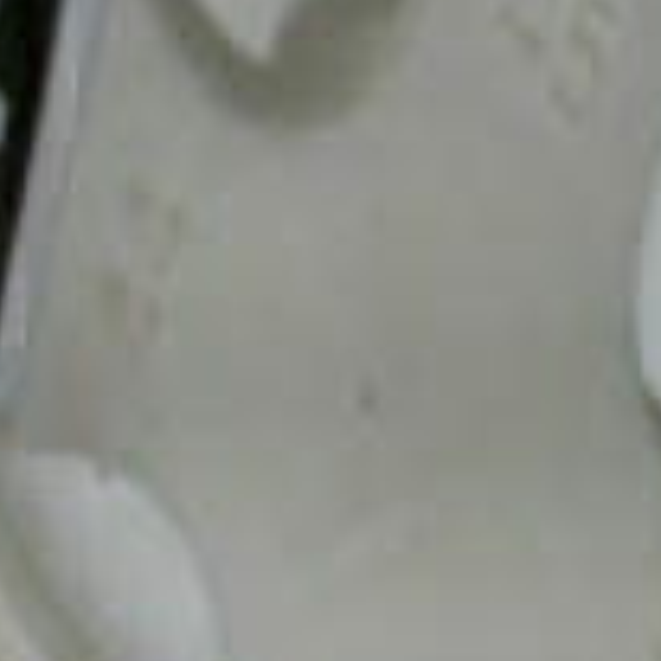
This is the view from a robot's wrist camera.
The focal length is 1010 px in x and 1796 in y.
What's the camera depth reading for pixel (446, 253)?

8.5 cm

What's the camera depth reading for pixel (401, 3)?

8.4 cm

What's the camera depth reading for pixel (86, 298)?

8.8 cm

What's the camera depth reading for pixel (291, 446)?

8.9 cm

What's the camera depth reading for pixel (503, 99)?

8.2 cm

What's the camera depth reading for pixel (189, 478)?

9.0 cm

